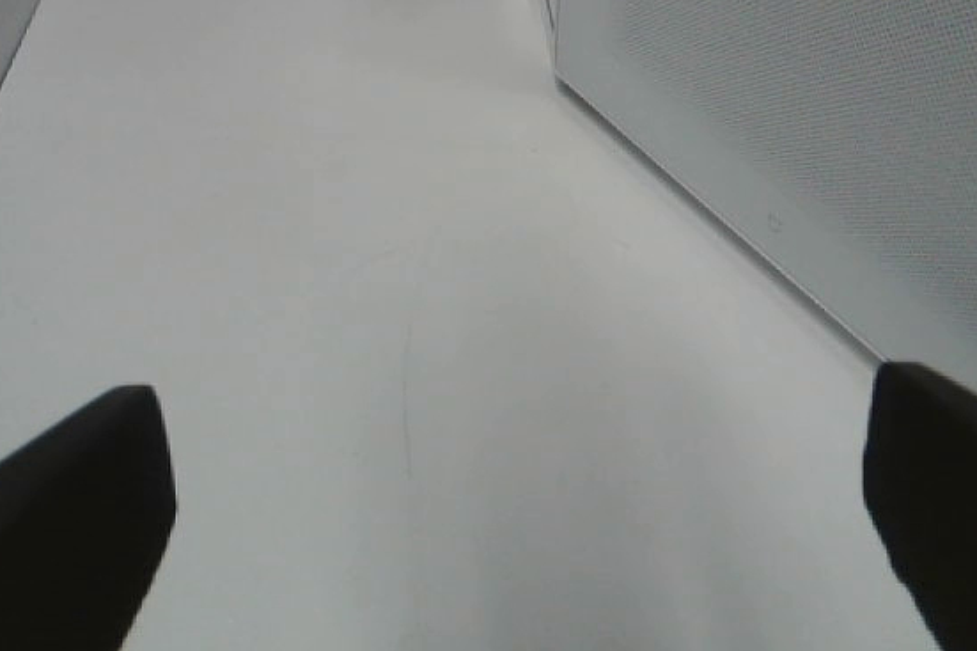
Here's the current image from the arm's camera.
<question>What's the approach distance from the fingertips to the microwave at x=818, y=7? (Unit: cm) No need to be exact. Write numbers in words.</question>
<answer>Twenty-six centimetres</answer>
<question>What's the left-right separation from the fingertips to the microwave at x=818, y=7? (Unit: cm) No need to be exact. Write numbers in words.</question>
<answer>Right by thirteen centimetres</answer>
